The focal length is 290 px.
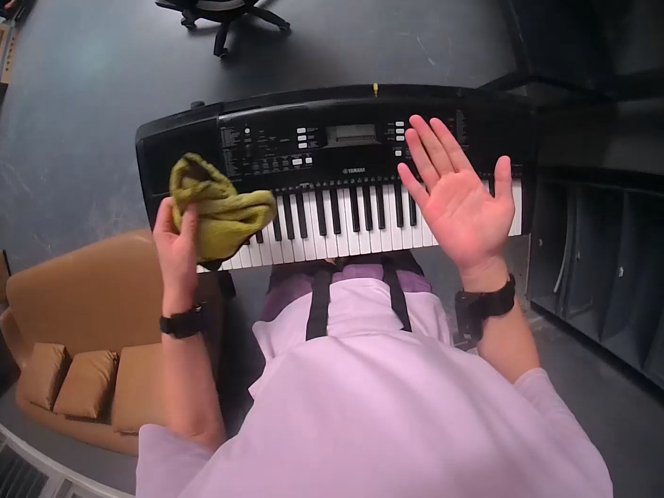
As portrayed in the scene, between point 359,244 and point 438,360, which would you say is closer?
point 438,360

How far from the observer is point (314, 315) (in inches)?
18.30

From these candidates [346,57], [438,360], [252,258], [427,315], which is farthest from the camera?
[346,57]

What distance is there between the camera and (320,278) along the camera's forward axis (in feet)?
1.931

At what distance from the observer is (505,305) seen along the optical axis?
325 mm

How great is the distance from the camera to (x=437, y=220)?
33.0 cm

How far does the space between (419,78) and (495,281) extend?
1.438 meters

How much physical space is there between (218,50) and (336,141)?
1252mm

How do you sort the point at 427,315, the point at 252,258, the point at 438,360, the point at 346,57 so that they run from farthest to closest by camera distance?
the point at 346,57 → the point at 252,258 → the point at 427,315 → the point at 438,360

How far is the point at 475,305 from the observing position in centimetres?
30.9

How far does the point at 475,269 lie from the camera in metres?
0.326

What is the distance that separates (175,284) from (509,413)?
1.435ft

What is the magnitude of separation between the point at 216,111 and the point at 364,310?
47.4 cm

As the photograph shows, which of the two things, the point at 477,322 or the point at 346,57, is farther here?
the point at 346,57

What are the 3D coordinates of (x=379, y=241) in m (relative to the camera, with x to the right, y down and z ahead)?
(0.100, -0.016, 0.608)

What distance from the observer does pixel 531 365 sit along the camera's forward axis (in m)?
0.329

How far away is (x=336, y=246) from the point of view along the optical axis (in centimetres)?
60.7

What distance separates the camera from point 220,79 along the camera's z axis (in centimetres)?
125.6

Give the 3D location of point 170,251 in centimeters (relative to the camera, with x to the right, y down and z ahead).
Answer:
(-22.3, 0.3, 35.8)

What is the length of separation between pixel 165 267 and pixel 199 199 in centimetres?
10.7

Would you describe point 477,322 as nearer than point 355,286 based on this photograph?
Yes

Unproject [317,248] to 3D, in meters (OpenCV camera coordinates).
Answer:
(-0.029, 0.000, 0.605)

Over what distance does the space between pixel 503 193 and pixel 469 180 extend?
44 millimetres
